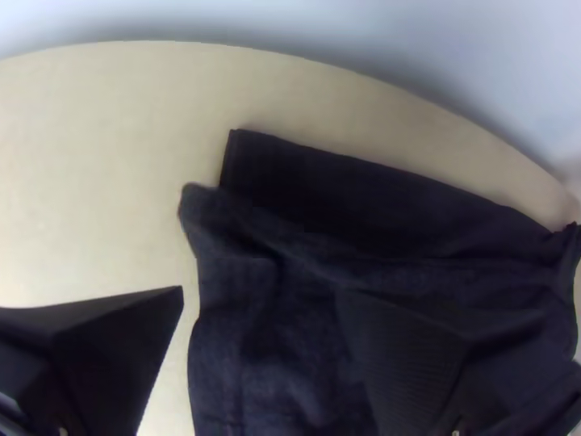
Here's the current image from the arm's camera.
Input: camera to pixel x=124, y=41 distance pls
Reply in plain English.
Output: 16.0 centimetres or so.
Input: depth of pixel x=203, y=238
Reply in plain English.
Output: Its depth is about 15.2 centimetres.
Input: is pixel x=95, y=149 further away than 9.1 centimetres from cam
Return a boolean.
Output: True
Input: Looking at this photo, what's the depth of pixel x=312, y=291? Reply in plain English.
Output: Maybe 15.7 centimetres.
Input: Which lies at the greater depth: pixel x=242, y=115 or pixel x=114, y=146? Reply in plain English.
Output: Pixel x=242, y=115 is the more distant one.
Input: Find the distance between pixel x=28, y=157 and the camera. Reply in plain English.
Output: Estimated at 12.6 centimetres.
